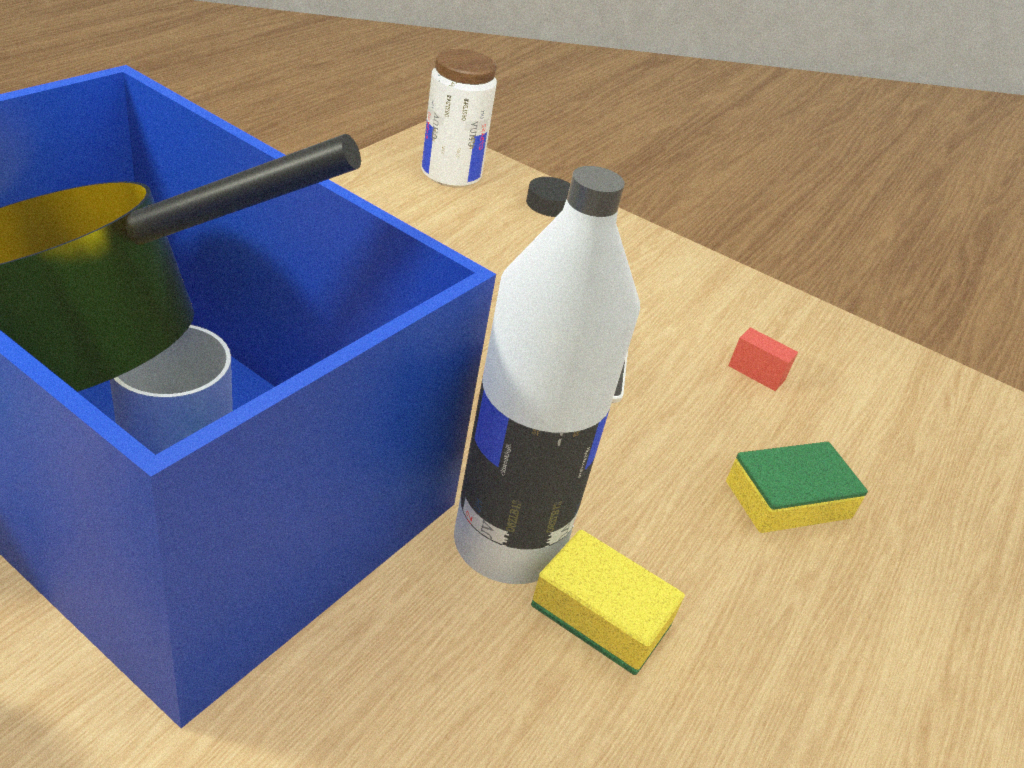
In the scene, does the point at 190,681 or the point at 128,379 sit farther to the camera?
the point at 128,379

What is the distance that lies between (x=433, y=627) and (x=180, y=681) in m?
0.177

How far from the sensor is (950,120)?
3.581m

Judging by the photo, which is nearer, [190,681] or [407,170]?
[190,681]

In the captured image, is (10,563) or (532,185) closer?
(10,563)

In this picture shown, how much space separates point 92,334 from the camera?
60.6 centimetres

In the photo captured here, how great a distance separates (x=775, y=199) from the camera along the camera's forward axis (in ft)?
9.191

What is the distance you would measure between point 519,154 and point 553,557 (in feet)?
7.276

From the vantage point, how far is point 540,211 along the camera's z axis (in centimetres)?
111.8

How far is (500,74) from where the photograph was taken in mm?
3197

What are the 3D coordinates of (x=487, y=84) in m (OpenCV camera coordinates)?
(-0.028, -0.343, 1.064)

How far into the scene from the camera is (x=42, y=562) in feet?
1.919

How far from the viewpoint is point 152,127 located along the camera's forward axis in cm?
74.4

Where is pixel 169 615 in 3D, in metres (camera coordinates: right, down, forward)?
(-0.182, 0.123, 0.493)

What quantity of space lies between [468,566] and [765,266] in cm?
197.4

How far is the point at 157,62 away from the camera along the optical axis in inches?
111.28

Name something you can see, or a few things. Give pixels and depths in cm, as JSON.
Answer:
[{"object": "jar", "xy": [458, 117], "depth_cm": 107.1}, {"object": "cap", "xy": [547, 195], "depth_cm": 111.2}]

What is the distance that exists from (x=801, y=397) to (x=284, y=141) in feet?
6.592
